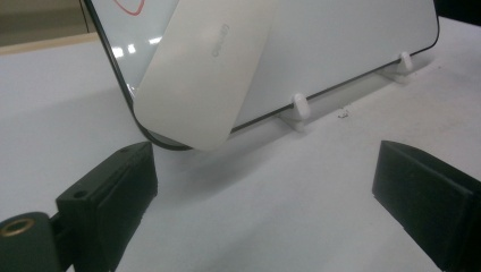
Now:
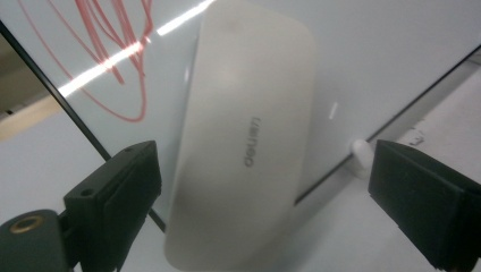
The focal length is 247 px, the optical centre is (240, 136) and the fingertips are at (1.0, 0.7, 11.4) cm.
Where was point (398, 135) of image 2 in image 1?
[331, 110]
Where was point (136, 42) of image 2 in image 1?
out of view
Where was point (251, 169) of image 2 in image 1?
[216, 58]
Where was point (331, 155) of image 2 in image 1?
[276, 100]
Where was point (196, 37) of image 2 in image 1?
out of view
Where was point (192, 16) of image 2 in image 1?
out of view
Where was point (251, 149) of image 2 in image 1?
[218, 45]
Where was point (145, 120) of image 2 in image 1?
[141, 14]
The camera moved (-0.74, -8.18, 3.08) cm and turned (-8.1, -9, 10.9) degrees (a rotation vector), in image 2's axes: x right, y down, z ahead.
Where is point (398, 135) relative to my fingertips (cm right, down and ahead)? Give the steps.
Match in image 1: (331, 110)
Lens distortion: small
Corrected for the turn = (331, 110) rotated by (8.1, 9, -10.9) degrees = (371, 48)
Shift in y = 48 - 135 = -87 px
Pixels from centre = 48 - 136 = -88 px
Depth = (focal length * move down - pixels from centre * move ahead) / shift = (247 * (-8.18) - (-88) * 3.08) / (-87) = (-2020.46 - (-271.04)) / (-87) = -1749.42 / (-87) = 20.1 cm
Right of the camera = (x - centre x) * depth / focal length = (398 - 240) * 20.1 / 247 = 12.9 cm
Down from the camera = (y - centre y) * depth / focal length = (135 - 136) * 20.1 / 247 = -0.1 cm
Offset = (right, down, depth) - fingertips = (12.9, -0.1, 20.1) - (1.0, 0.7, 11.4) = (11.9, -0.8, 8.7) cm
Between the fingers? no
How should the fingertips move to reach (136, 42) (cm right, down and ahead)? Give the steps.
Match in image 1: out of view, so can't triangulate
Depth by eye ≈ 12.2 cm
Right of the camera = (x - centre x) * depth / focal length = (136 - 240) * 12.2 / 247 = -5.1 cm
Down from the camera = (y - centre y) * depth / focal length = (42 - 136) * 12.2 / 247 = -4.6 cm
Offset = (right, down, depth) - fingertips = (-5.1, -4.6, 12.2) - (1.0, 0.7, 11.4) = (-6.1, -5.3, 0.8) cm
Between the fingers? no
